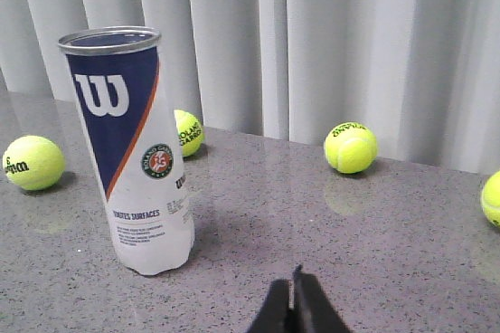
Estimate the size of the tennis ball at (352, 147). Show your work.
Physical size ≈ 6.7 cm
Endpoints: (324, 147), (376, 147)
Apparent size = 376 - 324 = 52 px
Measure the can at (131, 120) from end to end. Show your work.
Physical size ≈ 21.1 cm
Endpoints: (106, 27), (171, 267)
Apparent size = √((171 - 106)² + (267 - 27)²) = 249 px
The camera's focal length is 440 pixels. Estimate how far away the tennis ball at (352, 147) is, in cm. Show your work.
Depth = focal length × physical size / apparent size = 440 × 6.7 / 52 = 56.7 cm
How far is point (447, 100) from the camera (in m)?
0.604
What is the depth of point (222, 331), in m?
0.354
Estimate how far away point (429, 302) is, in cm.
38.0
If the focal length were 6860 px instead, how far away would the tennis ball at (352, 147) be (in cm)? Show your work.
Depth = focal length × physical size / apparent size = 6860 × 6.7 / 52 = 883.9 cm
